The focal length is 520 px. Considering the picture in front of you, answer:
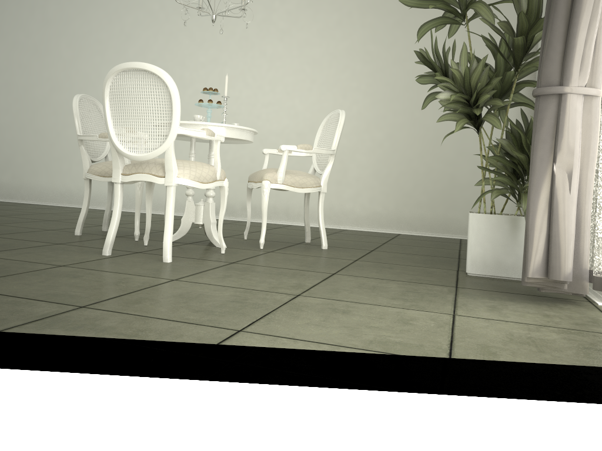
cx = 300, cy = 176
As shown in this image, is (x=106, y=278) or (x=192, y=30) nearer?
(x=106, y=278)

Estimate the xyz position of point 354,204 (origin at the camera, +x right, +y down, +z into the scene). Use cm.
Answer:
(59, 30, 572)

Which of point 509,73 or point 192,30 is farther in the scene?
point 192,30

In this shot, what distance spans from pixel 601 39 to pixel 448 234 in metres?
3.44

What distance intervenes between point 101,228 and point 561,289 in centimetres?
348

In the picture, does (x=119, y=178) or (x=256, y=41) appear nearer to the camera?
(x=119, y=178)

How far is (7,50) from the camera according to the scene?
7285mm

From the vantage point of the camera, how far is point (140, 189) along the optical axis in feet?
11.9

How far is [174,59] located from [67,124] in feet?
5.88

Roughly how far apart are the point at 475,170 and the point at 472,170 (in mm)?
35

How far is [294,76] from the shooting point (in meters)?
5.98

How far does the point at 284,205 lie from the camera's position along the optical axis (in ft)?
19.6

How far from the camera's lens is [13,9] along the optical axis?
7273 millimetres

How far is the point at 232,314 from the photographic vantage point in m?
1.78

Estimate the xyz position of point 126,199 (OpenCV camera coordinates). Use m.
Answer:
(-2.22, 0.30, 6.61)

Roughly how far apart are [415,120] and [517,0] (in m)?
2.84

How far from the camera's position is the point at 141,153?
9.35 ft

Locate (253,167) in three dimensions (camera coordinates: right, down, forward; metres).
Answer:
(-0.56, -0.11, 6.09)

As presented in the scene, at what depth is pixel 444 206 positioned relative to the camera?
5433 mm

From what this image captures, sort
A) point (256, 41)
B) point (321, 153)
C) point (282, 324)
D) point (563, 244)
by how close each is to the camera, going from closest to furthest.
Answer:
point (282, 324) < point (563, 244) < point (321, 153) < point (256, 41)

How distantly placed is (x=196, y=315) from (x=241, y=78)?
15.6 feet

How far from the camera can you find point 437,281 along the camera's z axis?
2674 mm

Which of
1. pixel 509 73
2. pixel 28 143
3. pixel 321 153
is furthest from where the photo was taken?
pixel 28 143
